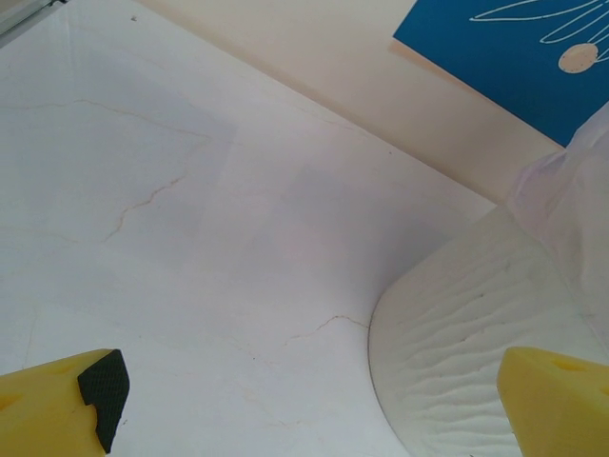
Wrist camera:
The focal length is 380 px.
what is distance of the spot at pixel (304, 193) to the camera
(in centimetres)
43.4 cm
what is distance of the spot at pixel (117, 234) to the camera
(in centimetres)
32.1 cm
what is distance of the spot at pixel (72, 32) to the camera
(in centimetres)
40.4 cm
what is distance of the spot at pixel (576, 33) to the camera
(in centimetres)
39.8 cm
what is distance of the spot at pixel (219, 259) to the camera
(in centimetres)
35.1 cm
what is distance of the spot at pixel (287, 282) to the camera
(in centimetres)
36.9 cm
